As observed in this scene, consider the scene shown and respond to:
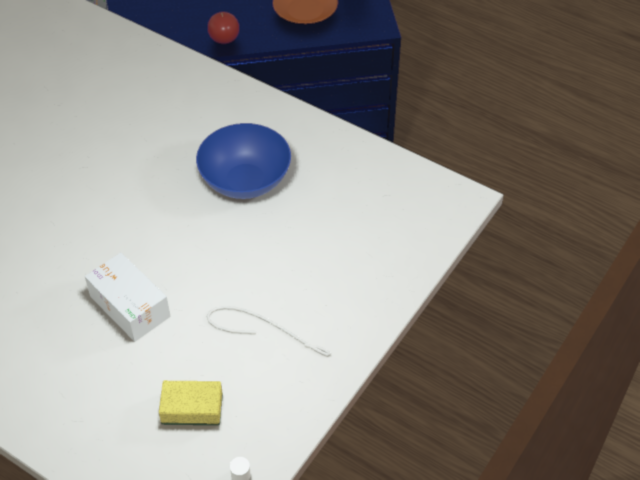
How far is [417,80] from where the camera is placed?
3.323 meters

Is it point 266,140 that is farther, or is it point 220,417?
point 266,140

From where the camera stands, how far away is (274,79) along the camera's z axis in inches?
104.49

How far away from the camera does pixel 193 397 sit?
5.252 ft

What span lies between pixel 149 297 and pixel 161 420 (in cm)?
20.6

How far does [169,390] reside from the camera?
1.609 metres

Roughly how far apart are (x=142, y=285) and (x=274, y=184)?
0.306 m

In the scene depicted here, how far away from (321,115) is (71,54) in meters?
0.541

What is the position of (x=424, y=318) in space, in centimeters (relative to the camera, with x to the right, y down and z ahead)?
(27.3, 20.5, 275.0)

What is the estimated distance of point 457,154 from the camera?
122.86 inches

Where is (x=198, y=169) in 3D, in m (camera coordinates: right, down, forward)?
(-0.215, -0.125, 1.864)

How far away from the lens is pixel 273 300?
69.23 inches

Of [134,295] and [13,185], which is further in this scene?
[13,185]

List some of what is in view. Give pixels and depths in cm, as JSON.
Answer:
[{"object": "bowl", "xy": [243, 160], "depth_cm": 195.2}]

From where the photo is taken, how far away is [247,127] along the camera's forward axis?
6.363 ft

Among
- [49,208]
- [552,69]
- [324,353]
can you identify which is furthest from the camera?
[552,69]

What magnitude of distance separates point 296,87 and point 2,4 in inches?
30.37

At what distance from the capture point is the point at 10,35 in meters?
2.184
